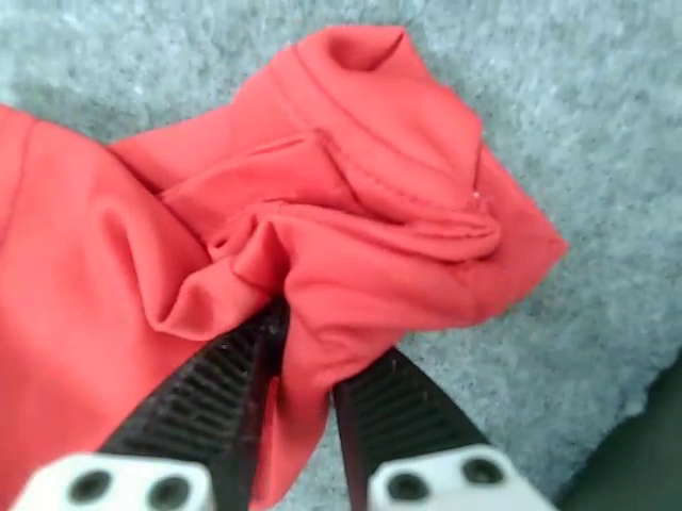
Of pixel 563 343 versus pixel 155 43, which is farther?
pixel 563 343

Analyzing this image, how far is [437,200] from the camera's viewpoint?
9.5 cm

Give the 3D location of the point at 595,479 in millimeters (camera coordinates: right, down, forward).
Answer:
(74, 65, 137)

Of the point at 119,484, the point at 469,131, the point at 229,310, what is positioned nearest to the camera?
the point at 119,484

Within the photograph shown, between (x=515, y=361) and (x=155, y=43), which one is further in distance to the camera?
(x=515, y=361)

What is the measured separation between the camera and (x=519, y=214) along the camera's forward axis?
0.102m

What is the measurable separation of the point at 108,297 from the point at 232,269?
0.035 metres

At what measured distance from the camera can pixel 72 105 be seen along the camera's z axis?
0.352 ft

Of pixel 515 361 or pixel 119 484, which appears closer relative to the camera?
pixel 119 484

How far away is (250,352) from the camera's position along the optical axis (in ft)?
0.357

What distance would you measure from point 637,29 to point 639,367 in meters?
0.084

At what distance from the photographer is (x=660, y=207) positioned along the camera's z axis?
112mm

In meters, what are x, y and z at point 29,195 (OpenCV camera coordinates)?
(-0.071, -0.012, 0.113)

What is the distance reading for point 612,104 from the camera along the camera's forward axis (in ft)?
0.340

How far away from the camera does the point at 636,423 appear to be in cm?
13.2

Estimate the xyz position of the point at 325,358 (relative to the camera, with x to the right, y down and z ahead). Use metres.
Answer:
(-0.002, 0.023, 0.102)

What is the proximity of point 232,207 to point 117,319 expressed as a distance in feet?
0.139

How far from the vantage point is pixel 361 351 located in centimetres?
10.2

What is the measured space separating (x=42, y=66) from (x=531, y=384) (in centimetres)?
14.2

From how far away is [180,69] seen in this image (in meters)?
0.104

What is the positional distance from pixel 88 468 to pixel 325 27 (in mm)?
91

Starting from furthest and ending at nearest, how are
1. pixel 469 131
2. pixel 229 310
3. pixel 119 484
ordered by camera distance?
pixel 229 310, pixel 469 131, pixel 119 484

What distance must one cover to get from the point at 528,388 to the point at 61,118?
13.4 centimetres
